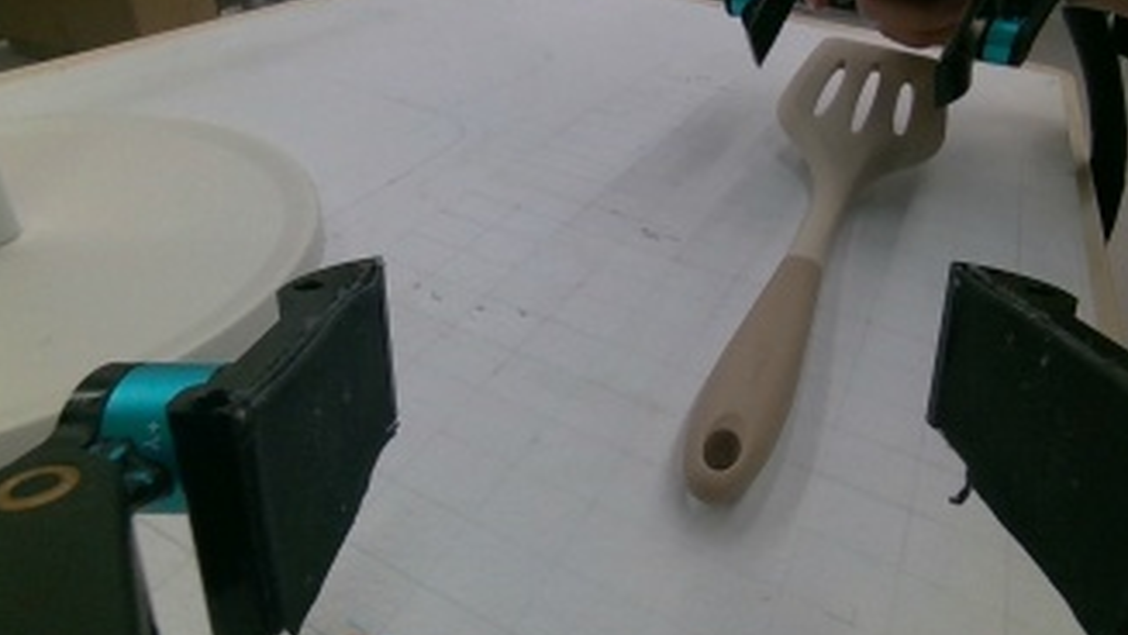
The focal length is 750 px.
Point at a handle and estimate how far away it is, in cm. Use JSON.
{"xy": [743, 398], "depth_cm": 19.4}
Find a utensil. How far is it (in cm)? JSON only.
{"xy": [867, 129], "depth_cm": 34.6}
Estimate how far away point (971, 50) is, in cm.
26.6
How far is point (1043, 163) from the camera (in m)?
0.40
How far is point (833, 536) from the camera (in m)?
0.18
